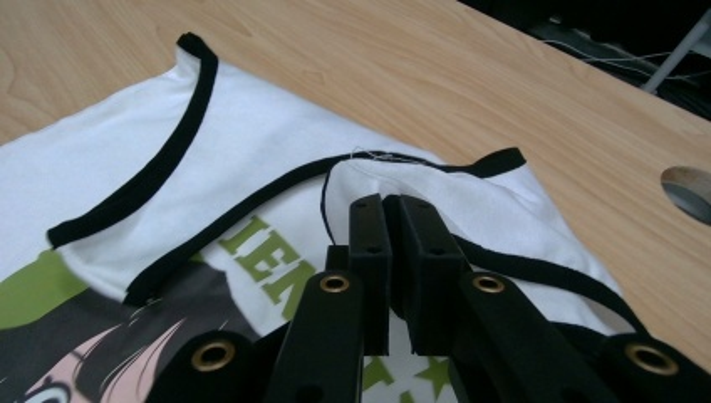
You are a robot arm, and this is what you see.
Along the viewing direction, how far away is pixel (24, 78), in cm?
24.3 centimeters.
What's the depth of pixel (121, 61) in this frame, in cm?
26.3 centimeters.
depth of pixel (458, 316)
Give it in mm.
70 millimeters.
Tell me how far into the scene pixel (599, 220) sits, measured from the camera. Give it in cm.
20.6 centimeters.
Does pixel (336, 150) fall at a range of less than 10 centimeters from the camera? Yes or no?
No.
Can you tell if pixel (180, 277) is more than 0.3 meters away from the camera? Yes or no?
No.
